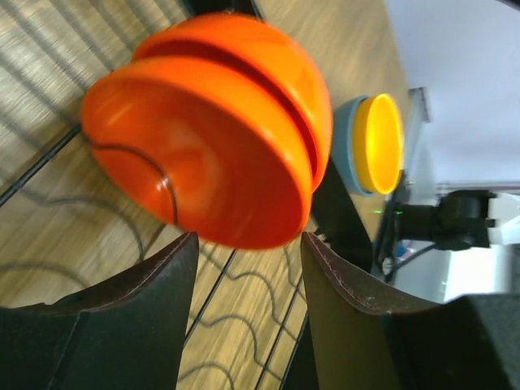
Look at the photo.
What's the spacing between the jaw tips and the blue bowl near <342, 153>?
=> Something like 21.8 centimetres.
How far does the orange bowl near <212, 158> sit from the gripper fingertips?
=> My estimate: 4.6 centimetres.
